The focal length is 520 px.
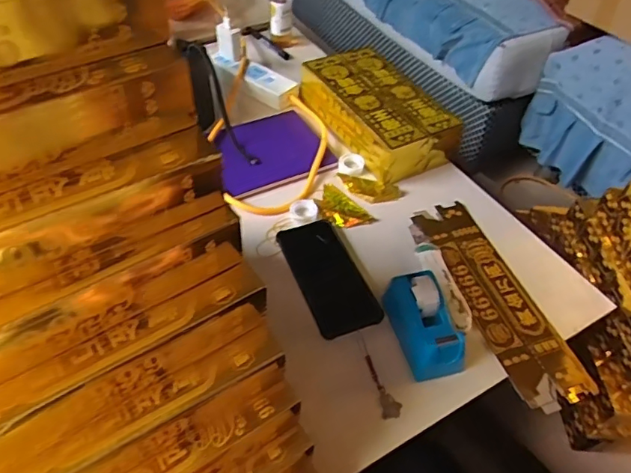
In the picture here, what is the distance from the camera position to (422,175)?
0.78 m

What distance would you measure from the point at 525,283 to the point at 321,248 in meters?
0.27

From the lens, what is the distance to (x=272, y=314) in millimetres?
591

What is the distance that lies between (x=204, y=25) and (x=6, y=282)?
907mm

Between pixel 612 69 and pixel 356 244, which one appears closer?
pixel 356 244

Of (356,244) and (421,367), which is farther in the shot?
(356,244)

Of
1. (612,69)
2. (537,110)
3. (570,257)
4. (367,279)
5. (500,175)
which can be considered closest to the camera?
(367,279)

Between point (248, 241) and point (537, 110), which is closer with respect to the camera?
point (248, 241)

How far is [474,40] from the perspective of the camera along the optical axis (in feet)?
4.28

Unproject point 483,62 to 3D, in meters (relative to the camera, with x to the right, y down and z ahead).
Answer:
(0.422, -0.436, 1.297)

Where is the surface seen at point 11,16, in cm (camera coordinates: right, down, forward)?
(-14.1, -10.2, 24.1)

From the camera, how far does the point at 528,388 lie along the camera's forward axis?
54.5 cm

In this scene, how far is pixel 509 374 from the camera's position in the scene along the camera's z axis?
55.7cm

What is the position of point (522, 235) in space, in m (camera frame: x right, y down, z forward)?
(0.277, -0.002, 0.696)

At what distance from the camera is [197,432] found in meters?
0.36

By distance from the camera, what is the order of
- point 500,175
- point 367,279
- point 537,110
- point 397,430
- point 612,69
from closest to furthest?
point 397,430, point 367,279, point 612,69, point 537,110, point 500,175

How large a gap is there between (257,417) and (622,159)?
1206 mm

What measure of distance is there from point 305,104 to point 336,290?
0.39 meters

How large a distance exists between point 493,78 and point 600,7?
0.33 m

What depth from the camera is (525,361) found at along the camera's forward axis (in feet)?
1.86

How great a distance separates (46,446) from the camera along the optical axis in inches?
12.20

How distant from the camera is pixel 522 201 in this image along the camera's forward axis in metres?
1.60

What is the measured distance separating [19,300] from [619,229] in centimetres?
65.8
